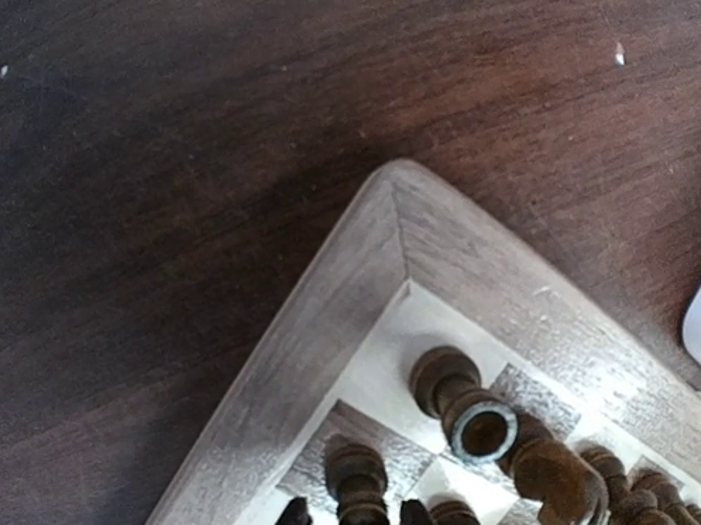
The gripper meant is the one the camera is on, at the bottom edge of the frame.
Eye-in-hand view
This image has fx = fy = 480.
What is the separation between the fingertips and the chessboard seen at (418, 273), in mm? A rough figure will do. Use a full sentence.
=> The gap from the gripper tips to the chessboard is around 57 mm.
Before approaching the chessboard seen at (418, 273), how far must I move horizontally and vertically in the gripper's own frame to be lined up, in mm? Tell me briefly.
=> Shift 14 mm right and 42 mm up.
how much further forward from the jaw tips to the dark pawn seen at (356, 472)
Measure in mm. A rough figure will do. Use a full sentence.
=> Counting only the direction the gripper points, the dark pawn seen at (356, 472) is ahead of the jaw tips by 10 mm.
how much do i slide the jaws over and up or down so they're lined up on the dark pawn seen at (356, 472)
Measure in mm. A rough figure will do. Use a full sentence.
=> Pointing the fingers straight at the dark pawn seen at (356, 472) calls for a shift of 0 mm left and 5 mm up.
